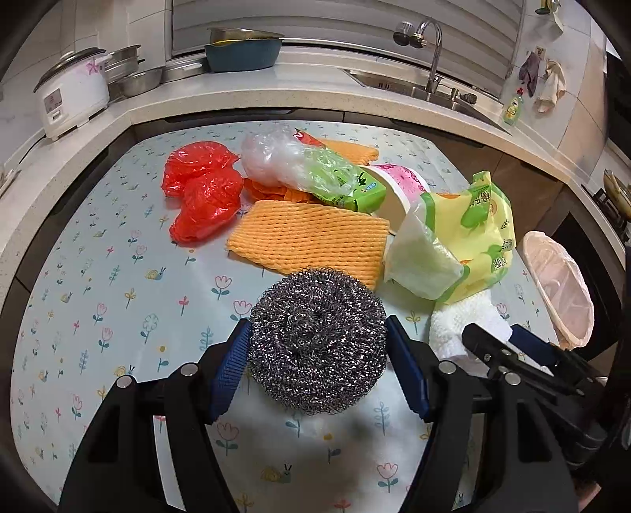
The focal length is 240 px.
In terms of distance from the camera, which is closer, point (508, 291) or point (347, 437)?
point (347, 437)

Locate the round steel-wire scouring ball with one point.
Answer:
(318,340)

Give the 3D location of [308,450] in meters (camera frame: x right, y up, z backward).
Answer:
(-0.005, -0.123, -0.118)

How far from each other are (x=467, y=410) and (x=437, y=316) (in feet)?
0.464

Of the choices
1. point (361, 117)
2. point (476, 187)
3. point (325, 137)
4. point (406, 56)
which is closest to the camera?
point (476, 187)

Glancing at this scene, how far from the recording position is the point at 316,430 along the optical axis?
0.419ft

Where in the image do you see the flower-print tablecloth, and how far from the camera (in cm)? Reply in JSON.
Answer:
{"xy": [118, 300], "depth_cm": 16.9}

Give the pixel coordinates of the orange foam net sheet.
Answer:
(308, 239)

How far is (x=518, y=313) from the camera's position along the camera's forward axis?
7.58 inches

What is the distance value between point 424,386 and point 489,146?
728 millimetres

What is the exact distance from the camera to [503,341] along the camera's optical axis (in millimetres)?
139

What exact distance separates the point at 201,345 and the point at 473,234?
240 mm

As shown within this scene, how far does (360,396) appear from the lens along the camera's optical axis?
0.095 m

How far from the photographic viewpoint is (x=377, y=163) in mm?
347

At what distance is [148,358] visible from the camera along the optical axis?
143 mm

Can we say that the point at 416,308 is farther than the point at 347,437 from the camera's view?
Yes

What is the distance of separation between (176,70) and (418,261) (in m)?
0.903

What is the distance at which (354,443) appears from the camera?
0.122 meters

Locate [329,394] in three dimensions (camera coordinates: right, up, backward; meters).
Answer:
(0.006, -0.059, -0.091)

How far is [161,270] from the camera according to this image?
19.5cm
